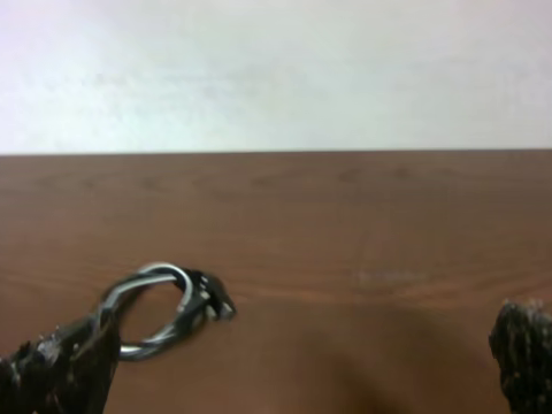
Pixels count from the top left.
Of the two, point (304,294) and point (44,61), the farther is point (44,61).
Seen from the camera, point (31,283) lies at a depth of 476 mm.
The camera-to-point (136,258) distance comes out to 495 mm.
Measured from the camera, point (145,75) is 648 mm away.
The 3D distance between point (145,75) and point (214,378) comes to 514 mm.
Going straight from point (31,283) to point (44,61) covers 404 mm.
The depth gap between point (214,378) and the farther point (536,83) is 204 mm.
